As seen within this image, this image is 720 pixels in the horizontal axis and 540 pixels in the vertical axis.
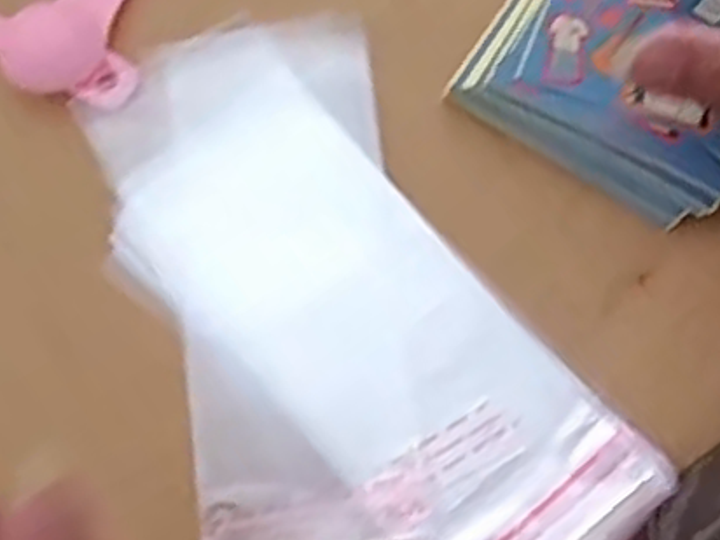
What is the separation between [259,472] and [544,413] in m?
0.090

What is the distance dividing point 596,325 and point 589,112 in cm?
7.1

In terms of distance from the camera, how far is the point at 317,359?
1.071ft

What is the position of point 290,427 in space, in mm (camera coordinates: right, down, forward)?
(-21, 49, 321)

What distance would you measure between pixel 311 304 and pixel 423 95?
85mm

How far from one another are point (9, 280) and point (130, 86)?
0.260 ft

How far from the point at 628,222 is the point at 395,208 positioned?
0.078 m

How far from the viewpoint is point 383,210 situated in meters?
0.339

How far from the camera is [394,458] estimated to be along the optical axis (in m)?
0.314

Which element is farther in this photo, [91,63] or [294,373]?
[91,63]

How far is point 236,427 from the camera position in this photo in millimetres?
323

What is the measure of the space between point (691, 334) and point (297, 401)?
5.00 inches

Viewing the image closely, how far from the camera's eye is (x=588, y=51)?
1.096ft

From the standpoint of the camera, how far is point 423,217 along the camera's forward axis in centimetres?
33.7

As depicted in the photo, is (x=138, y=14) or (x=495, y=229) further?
(x=138, y=14)

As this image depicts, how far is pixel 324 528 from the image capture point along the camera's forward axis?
0.309 metres

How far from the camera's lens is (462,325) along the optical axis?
1.067 feet

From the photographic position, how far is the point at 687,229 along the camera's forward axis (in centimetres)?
32.7

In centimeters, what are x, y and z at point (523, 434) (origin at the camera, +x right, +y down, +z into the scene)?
(5.1, 5.1, 31.2)

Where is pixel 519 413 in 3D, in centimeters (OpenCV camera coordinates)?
(5.0, 4.5, 31.4)
